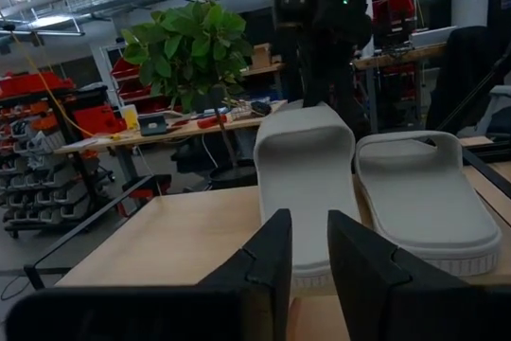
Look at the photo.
What forward distance along the gripper's pointing direction separates the fingertips from the grey slide located at column 312, row 147? Round it. Write numbers in words. Nineteen centimetres
Sideways distance, fingertips to the grey slide located at column 312, row 147? Round it. Write numbers in words. Right two centimetres
